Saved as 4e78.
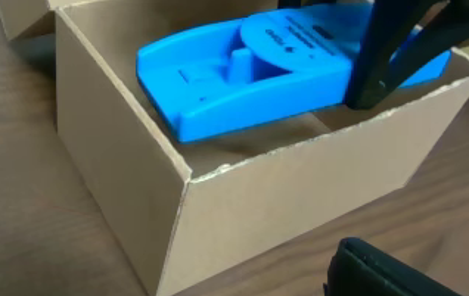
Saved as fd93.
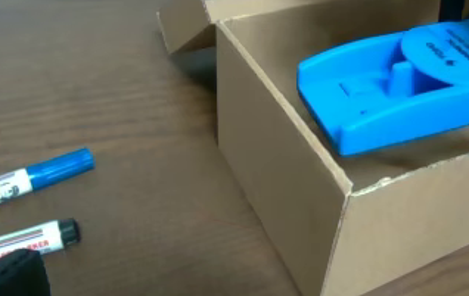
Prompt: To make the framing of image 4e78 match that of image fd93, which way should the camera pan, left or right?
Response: left

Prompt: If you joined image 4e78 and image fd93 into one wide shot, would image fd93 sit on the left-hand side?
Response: yes

